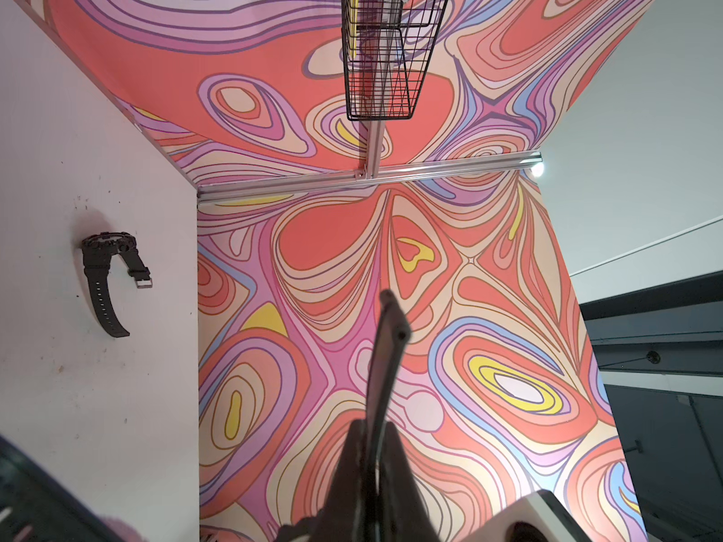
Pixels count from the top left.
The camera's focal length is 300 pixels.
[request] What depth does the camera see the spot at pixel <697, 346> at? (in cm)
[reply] Around 202.5 cm.
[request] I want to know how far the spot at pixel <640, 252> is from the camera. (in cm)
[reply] About 171.4 cm.
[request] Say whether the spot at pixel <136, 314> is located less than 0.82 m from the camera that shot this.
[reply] Yes.
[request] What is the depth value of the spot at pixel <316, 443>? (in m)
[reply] About 0.681 m.
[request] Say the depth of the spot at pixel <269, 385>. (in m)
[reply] The camera is 0.708 m from the spot at pixel <269, 385>.
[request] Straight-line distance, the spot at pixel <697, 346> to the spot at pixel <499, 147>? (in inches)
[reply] Around 94.5 in.
